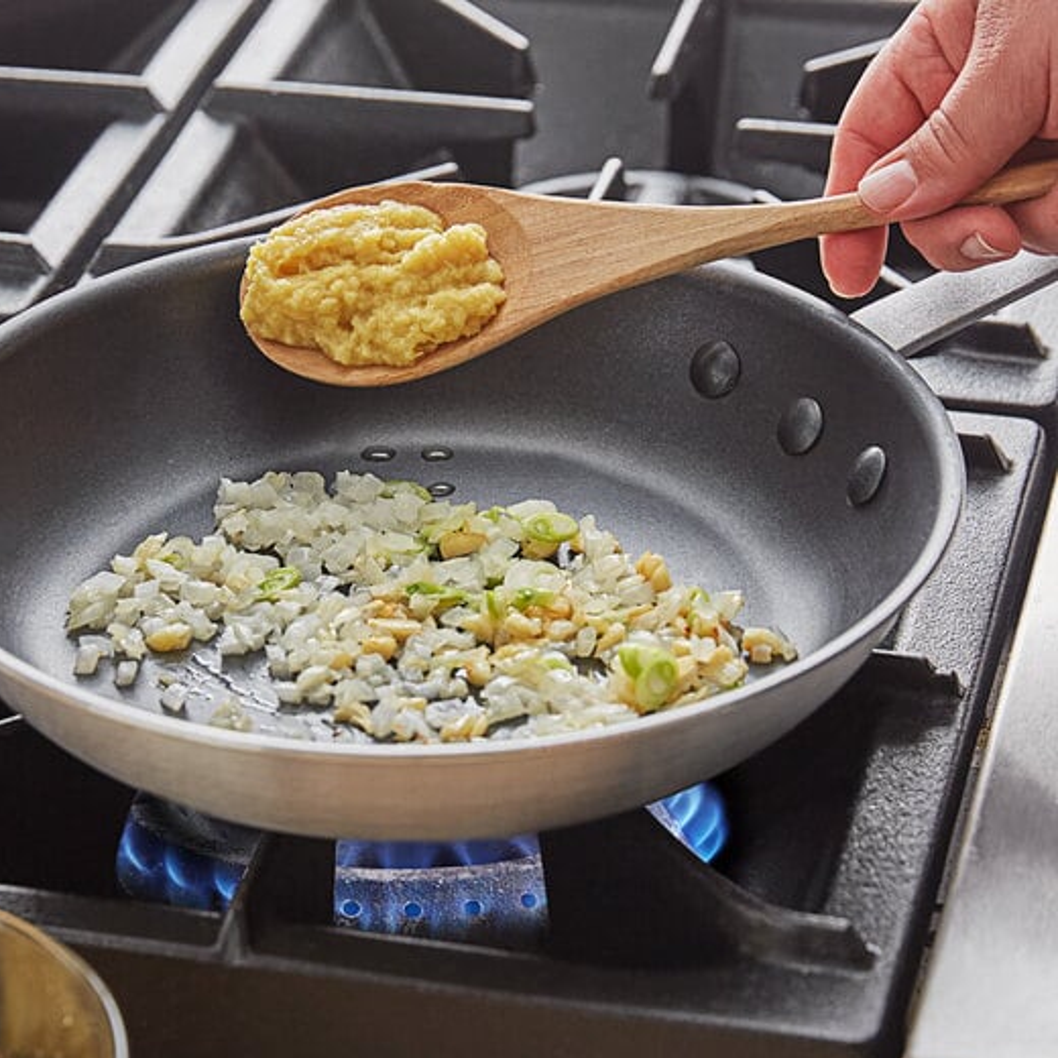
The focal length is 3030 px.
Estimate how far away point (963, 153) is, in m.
0.72
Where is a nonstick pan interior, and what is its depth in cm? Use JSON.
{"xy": [536, 416], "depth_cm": 80.0}
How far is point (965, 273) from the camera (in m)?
0.75
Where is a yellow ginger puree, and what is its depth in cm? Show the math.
Pixel: (371, 283)
Edges: (247, 287), (501, 279)
Span in the image = √((501 − 247)² + (287 − 279)²) = 254 px
Physical span ≈ 6.2 cm
Distance = focal length × physical span ÷ span in the image = 3030 × 6.2 ÷ 254 = 74.0 cm
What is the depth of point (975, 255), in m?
0.73
